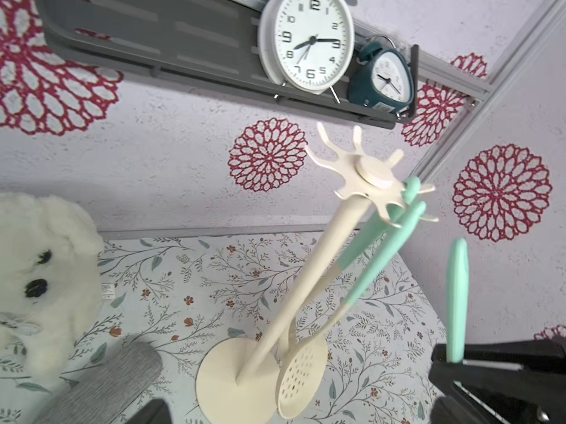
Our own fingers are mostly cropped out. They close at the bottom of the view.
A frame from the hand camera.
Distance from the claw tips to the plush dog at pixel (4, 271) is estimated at 32.3 centimetres.
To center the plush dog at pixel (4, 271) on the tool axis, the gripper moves 27.5 centimetres to the left and 4.7 centimetres down.
